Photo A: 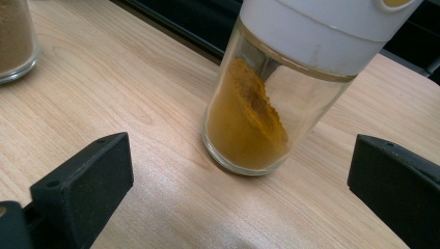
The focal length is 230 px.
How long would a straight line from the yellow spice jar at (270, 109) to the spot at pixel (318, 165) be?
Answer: 0.066 m
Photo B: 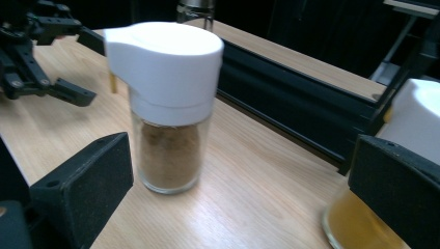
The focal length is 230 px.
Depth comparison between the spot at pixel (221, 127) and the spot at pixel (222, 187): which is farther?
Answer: the spot at pixel (221, 127)
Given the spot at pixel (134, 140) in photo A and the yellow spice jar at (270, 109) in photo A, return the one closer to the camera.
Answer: the yellow spice jar at (270, 109) in photo A
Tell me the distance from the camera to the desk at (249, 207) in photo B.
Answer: 0.145 m
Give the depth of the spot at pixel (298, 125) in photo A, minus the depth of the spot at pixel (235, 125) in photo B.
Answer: -0.138 m
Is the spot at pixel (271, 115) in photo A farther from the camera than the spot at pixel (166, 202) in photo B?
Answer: no
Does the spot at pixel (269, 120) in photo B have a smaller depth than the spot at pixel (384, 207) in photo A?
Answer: no
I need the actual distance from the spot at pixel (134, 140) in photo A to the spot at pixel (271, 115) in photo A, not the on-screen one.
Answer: 0.059 m
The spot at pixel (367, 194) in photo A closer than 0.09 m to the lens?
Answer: yes
